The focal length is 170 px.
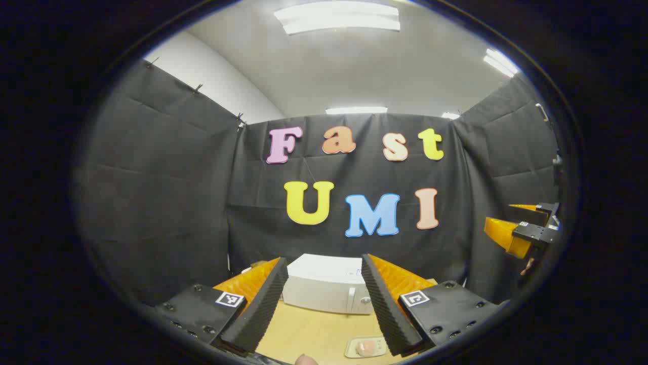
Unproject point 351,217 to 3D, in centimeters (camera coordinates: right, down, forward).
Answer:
(18.3, 23.9, 109.7)

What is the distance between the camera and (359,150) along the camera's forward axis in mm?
1163

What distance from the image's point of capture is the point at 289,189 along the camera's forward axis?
116.4 centimetres

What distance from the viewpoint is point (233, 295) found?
0.205 ft

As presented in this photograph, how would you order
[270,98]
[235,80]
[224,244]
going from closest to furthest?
[224,244]
[235,80]
[270,98]

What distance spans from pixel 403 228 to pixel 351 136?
87.0 cm

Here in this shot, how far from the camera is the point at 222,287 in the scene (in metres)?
0.073

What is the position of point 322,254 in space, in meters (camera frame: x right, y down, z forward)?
(-0.015, 0.550, 1.066)

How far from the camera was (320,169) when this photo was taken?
3.872ft

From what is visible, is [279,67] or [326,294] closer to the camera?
[326,294]

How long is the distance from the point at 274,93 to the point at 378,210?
297.3 cm

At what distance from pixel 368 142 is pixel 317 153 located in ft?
1.345

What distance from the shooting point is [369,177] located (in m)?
1.123

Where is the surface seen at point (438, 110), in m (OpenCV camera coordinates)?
(2.090, -1.605, 2.109)

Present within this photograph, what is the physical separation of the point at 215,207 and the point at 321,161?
0.910m

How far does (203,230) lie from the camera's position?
0.864 m

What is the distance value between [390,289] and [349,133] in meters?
1.249

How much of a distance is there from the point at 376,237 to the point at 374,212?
0.676 ft

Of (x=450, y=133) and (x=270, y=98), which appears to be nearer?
(x=450, y=133)

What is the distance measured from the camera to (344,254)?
1.049 metres

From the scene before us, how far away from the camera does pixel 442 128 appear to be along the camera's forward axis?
108.8cm

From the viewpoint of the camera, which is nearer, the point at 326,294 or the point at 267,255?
the point at 326,294

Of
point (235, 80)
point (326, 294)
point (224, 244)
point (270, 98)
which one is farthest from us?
point (270, 98)
